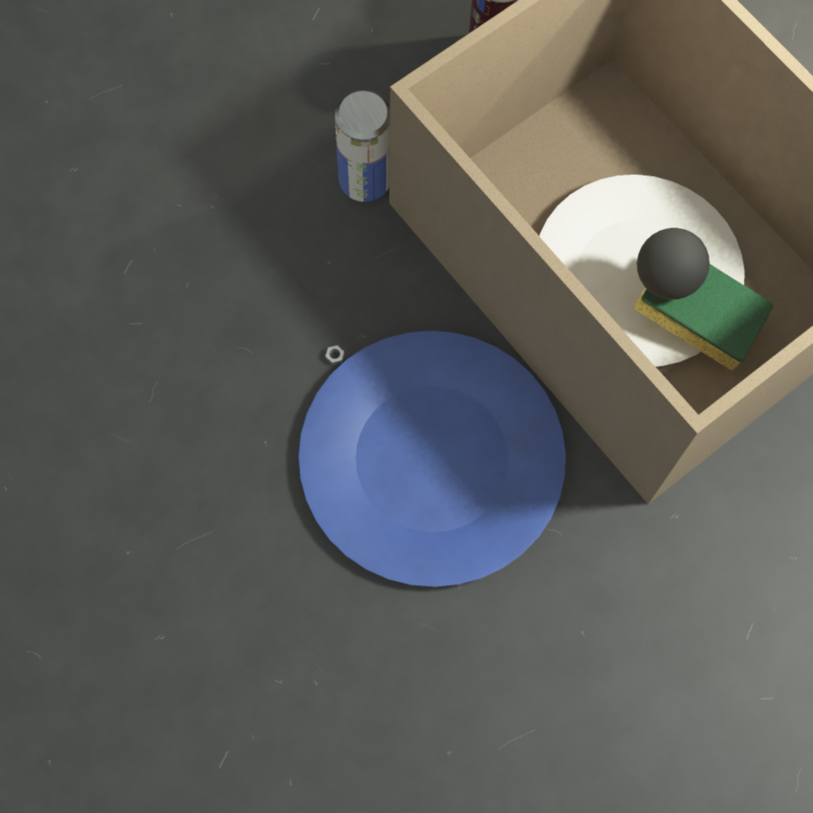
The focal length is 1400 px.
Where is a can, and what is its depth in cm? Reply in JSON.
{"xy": [363, 145], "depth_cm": 130.9}
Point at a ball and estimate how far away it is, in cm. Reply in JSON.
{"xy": [673, 263], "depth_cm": 126.7}
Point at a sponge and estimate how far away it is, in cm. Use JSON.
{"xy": [712, 317], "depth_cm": 132.6}
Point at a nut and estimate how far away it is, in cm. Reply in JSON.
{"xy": [331, 351], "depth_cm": 136.4}
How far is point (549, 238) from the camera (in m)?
1.39
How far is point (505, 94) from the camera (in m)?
1.36
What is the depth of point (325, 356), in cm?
135.9
